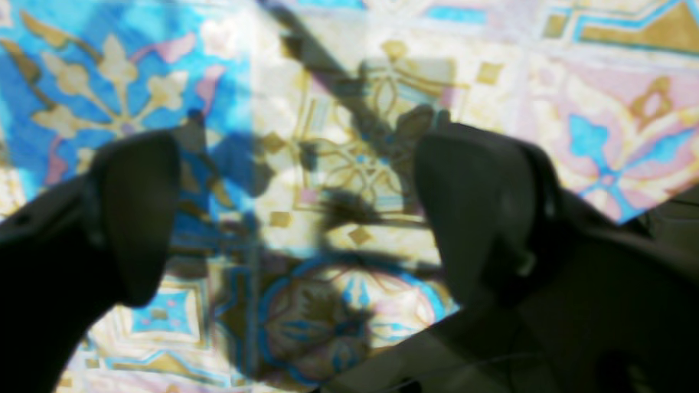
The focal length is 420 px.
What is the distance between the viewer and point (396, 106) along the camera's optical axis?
148 mm

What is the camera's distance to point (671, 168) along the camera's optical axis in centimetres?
16.5

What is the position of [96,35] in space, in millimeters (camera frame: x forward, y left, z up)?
(129, 83, 53)

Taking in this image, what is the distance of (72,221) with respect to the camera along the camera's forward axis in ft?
0.221

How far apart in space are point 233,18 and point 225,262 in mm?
101

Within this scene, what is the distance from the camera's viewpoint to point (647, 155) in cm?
16.2

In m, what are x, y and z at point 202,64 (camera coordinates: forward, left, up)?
(0.136, 0.050, 0.045)

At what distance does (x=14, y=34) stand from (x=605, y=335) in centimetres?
17.7

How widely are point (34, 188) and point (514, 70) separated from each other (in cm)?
18.5

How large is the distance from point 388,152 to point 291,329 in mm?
101

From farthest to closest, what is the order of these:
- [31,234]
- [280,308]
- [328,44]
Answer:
[280,308]
[328,44]
[31,234]

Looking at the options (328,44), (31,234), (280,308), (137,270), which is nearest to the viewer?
(31,234)

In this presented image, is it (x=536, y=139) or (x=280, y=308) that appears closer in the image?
(x=536, y=139)

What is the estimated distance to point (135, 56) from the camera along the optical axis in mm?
133

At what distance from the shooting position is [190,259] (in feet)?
0.582

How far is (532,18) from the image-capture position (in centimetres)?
13.5

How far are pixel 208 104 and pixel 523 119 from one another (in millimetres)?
112

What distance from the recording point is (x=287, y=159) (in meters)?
0.156

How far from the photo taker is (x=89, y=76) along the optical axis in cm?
13.5

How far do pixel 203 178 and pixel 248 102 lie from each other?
0.120ft

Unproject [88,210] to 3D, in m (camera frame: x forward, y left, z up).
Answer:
(0.067, 0.044, -0.002)

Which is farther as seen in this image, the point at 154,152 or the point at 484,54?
the point at 484,54

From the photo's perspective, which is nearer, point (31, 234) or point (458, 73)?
point (31, 234)
